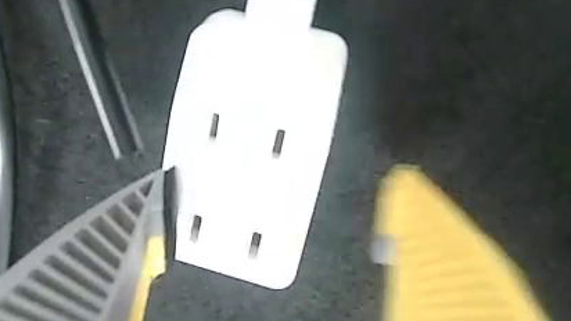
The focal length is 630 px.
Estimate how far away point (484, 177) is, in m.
0.14
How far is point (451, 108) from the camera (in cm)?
13.1
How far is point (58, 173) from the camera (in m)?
0.14
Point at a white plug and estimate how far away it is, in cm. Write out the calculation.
Location: (254, 111)
Endpoints: (171, 109), (328, 148)
Apparent size = √((328 − 171)² + (148 − 109)²) = 162 px
Physical size ≈ 2.9 cm
Distance from the camera = focal length × physical size ÷ apparent size = 630 × 2.9 ÷ 162 = 11.3 cm
